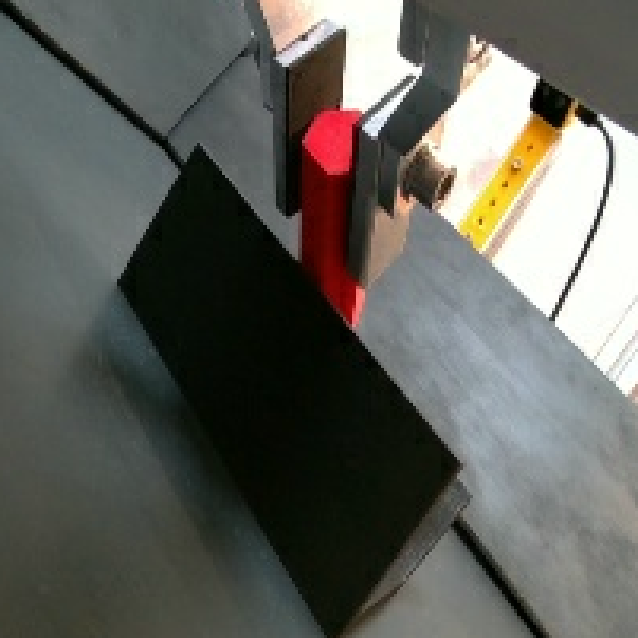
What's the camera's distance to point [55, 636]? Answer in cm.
Around 7.1 centimeters.
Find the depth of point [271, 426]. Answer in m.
Around 0.145 meters.
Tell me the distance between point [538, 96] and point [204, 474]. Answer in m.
Around 0.514 meters.
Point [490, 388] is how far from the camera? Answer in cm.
Around 40.2 centimeters.
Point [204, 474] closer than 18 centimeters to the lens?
Yes.
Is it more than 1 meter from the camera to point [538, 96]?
No.
